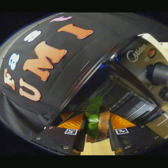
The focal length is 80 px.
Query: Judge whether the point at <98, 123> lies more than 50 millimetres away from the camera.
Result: yes
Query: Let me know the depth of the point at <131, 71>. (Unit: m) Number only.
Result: 0.075
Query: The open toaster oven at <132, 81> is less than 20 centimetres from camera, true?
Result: yes
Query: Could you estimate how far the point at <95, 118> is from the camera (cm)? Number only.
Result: 9.8
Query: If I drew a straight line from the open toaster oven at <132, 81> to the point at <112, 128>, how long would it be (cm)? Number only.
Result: 7.3
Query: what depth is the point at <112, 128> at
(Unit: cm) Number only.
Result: 7.0
